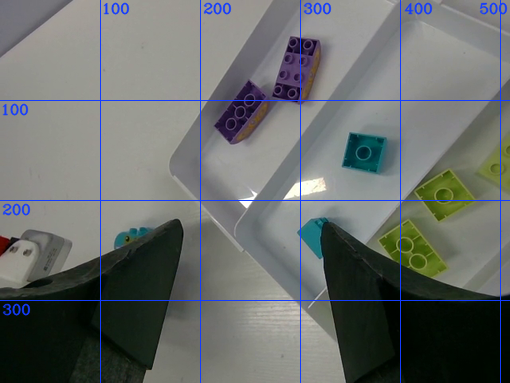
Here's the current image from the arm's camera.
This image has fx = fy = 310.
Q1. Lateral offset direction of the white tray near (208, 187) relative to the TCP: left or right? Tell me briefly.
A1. Aligning the TCP with the white tray near (208, 187) requires a shift to the left.

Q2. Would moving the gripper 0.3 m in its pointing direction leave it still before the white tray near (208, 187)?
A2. No

